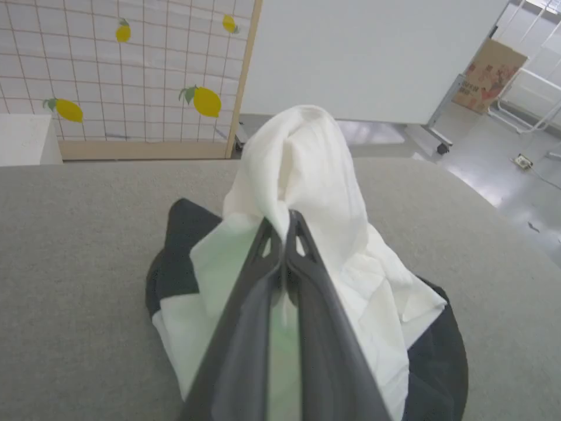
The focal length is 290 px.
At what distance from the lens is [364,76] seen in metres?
1.126

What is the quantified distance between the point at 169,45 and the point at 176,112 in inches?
6.58

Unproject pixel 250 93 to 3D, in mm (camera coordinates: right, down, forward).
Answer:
(-104, -407, 982)

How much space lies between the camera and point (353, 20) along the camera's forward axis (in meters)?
0.936

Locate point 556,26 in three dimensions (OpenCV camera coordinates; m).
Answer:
(2.654, -1.768, 2.613)

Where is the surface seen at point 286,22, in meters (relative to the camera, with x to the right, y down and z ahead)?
(0.019, -0.576, 0.856)

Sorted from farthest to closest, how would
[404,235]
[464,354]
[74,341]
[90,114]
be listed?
[90,114] > [404,235] > [464,354] > [74,341]

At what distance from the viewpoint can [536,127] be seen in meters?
2.414

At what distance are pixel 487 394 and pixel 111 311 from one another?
302 millimetres

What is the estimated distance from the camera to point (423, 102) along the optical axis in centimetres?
137.6

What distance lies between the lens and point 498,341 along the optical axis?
0.284 meters

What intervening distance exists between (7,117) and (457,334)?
87.1 centimetres

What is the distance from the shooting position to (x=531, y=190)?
1.635m

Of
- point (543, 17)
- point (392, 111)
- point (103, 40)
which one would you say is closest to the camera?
point (103, 40)

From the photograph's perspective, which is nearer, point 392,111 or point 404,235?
point 404,235

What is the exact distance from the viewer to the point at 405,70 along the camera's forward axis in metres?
1.187

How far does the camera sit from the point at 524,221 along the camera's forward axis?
134.8 centimetres

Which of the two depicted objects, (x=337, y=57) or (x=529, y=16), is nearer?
(x=337, y=57)

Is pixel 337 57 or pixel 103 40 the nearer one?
pixel 103 40

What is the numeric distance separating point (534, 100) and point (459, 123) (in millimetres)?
1311

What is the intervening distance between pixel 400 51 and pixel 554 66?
270.0 cm

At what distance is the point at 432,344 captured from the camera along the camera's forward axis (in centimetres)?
23.8

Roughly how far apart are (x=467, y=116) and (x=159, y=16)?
2.537m
